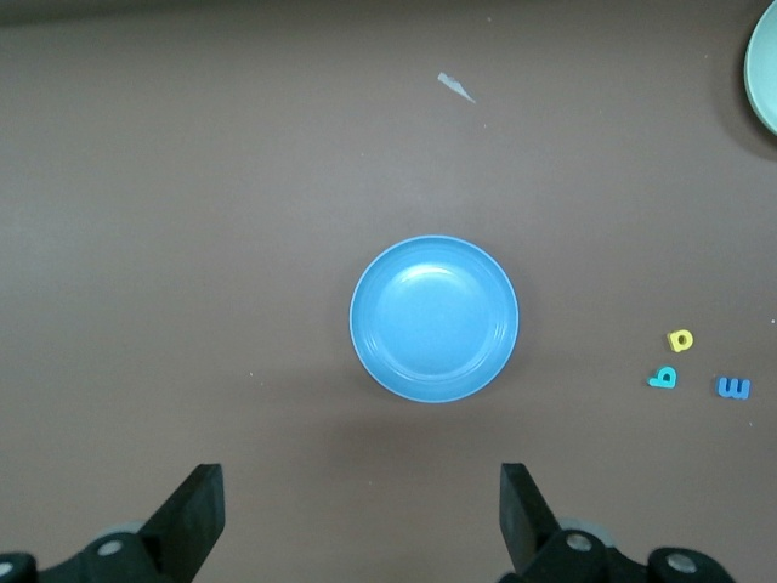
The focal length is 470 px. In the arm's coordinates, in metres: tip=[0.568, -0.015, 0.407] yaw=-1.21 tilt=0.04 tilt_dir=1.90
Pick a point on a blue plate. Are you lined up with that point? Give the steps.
Blue plate: at (432, 304)
Spot straight below the gripper: (399, 318)
Error right in the picture ≈ 0.041 m
Error up in the picture ≈ 0.018 m
Picture right, in the arm's axes = (cos(yaw), sin(yaw)) = (cos(-1.21), sin(-1.21)) = (0.353, -0.936)
Picture up, in the arm's axes = (-sin(yaw), cos(yaw)) = (0.936, 0.353)
Move = error right · picture right + error up · picture up = 0.041 · (0.353, -0.936) + 0.018 · (0.936, 0.353) = (0.031, -0.032) m
Target = tip + move = (0.568, -0.015) + (0.031, -0.032) = (0.599, -0.047) m
Length of the move = √(0.031² + (-0.032)²) = 0.045 m
Lined up (within 0.02 m)? 0.045 ≥ 0.02, so no
